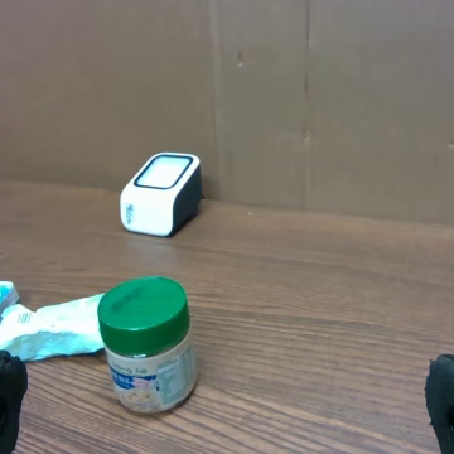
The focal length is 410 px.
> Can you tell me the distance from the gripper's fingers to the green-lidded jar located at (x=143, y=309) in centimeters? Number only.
21.0
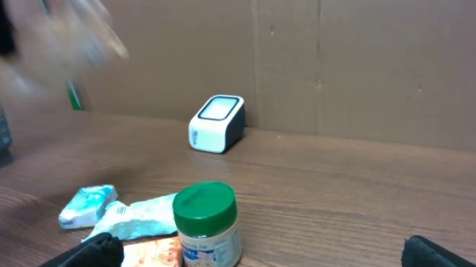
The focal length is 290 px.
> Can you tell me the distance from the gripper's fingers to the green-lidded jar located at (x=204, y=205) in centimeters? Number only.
20.9
